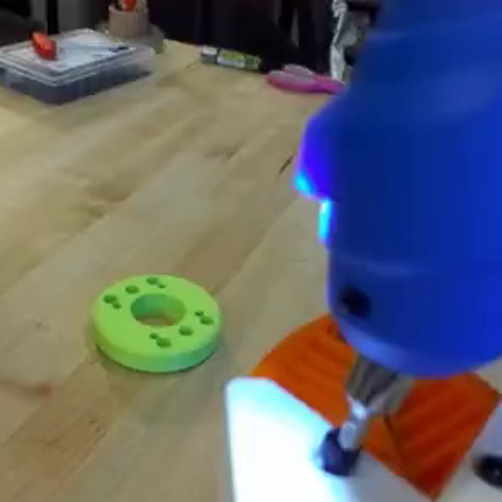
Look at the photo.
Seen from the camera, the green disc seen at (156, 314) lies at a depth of 44.1 cm.
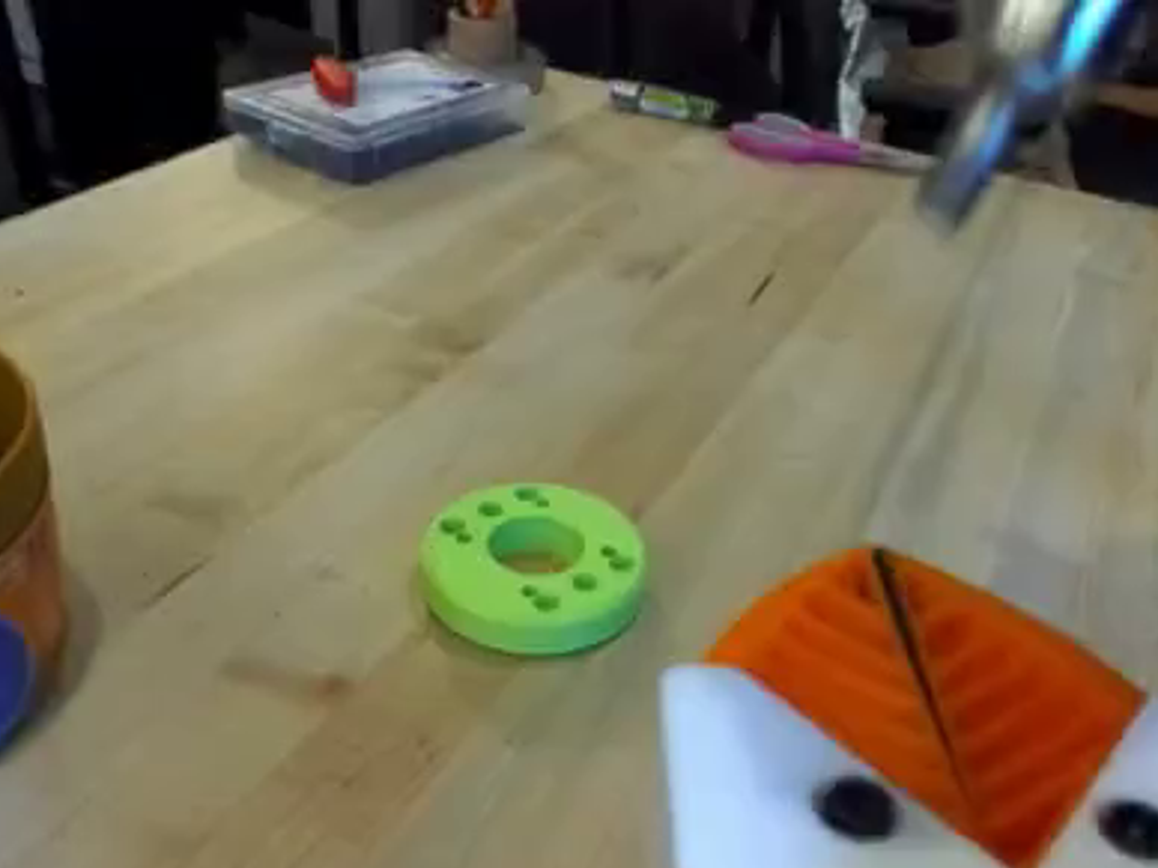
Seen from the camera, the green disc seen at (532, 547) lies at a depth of 44.1 cm.
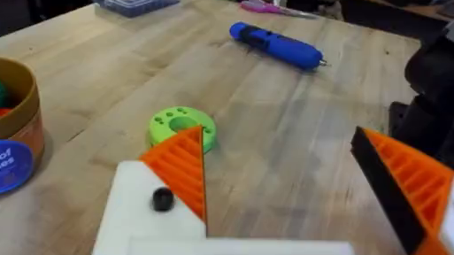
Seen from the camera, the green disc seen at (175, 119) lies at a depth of 43.5 cm.
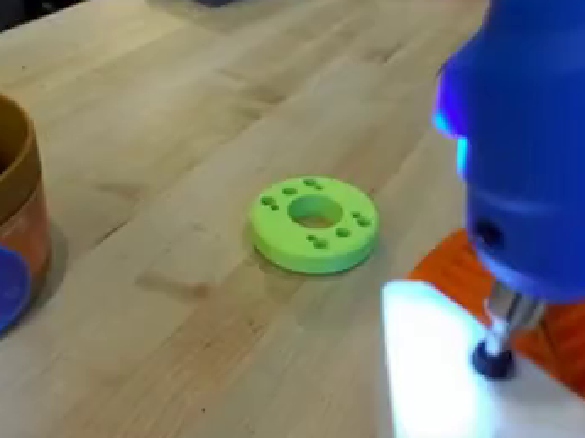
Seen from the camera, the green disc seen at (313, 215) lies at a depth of 44.0 cm.
